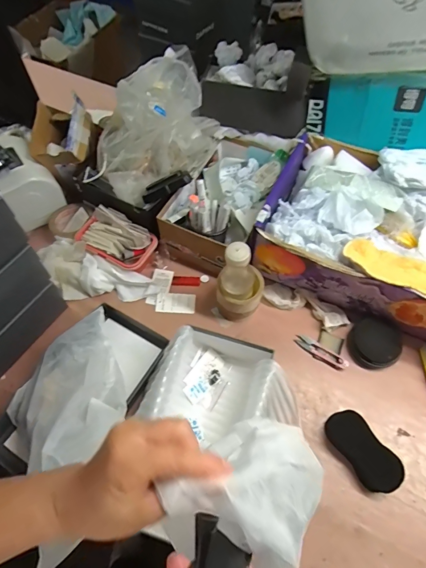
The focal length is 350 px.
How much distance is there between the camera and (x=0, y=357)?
0.609 m

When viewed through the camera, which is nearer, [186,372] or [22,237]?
[22,237]

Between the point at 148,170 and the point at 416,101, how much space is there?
54.2 cm

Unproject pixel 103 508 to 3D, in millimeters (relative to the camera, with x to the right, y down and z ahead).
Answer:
(-73, 148, 232)

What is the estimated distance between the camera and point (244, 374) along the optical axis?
0.623 meters

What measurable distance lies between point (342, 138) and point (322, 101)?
0.300 feet

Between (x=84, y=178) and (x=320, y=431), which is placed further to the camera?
(x=84, y=178)

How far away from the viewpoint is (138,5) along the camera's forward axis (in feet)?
3.136

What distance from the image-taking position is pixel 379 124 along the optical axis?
701 millimetres

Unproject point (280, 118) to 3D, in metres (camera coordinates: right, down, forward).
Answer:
(0.153, -0.373, 0.788)

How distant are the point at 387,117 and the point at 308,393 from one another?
0.555 meters

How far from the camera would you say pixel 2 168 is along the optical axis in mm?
699

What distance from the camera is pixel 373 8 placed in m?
0.532

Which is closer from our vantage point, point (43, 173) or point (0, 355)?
point (0, 355)

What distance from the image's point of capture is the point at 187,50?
0.757 m

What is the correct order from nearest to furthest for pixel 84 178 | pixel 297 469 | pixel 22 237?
1. pixel 297 469
2. pixel 22 237
3. pixel 84 178

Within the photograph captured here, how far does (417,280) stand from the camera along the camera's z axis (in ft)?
1.897

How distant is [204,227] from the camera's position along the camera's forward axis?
694 mm

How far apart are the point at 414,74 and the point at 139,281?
0.633 metres

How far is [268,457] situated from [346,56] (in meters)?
0.664

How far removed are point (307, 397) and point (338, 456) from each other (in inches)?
4.06

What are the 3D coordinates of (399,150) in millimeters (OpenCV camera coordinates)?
(377, -270, 704)

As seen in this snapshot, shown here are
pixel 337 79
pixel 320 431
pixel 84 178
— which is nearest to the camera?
pixel 320 431
